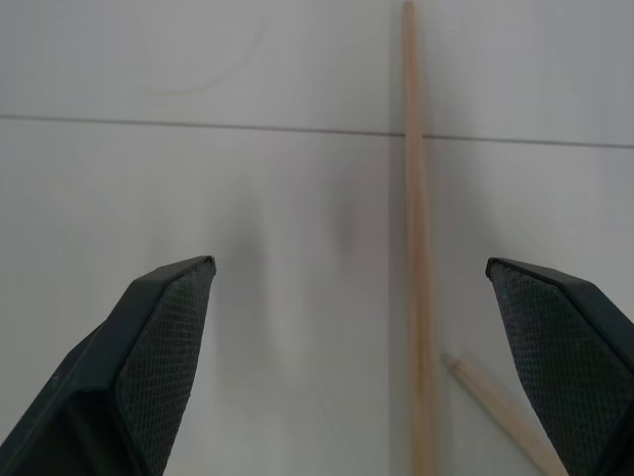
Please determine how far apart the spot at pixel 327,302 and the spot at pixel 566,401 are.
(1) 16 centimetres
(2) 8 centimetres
(2)
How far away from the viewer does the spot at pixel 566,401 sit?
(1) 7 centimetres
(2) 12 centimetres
(1)
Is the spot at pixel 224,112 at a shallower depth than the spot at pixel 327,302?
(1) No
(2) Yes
(1)
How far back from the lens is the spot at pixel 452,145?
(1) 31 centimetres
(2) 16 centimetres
(2)
